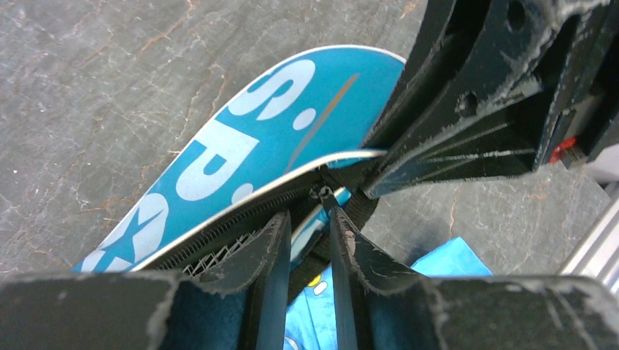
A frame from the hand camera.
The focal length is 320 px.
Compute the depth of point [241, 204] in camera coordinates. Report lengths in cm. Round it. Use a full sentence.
Judging by eye, point [241, 204] is 14 cm from the camera.
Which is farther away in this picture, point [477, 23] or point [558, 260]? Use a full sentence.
Of point [477, 23] and point [558, 260], the more remote from the camera is point [558, 260].
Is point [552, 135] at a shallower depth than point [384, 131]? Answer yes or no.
Yes
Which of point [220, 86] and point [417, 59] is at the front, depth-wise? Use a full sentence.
Checking point [220, 86] against point [417, 59], the one with less depth is point [417, 59].
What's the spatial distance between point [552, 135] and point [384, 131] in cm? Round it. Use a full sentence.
The distance from point [552, 135] to point [384, 131] is 7 cm.
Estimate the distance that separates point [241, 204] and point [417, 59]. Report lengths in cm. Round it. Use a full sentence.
The vector from point [241, 204] to point [417, 59] has a length of 9 cm.
